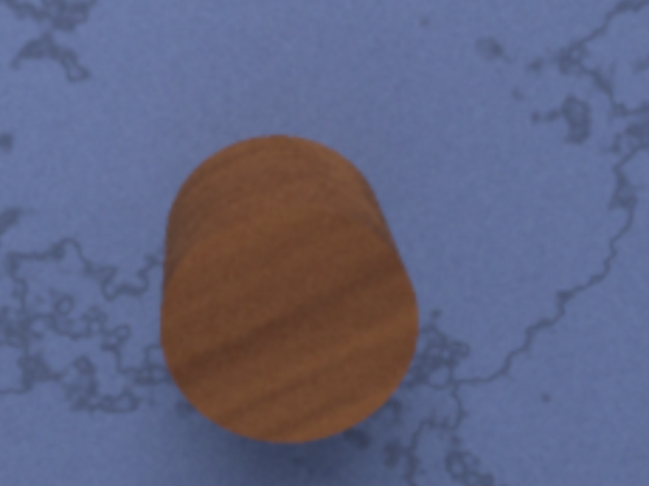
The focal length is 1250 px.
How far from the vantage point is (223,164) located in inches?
7.56

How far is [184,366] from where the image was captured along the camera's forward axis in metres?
0.176

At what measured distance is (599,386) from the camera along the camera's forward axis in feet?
0.729

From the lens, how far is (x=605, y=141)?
206 mm

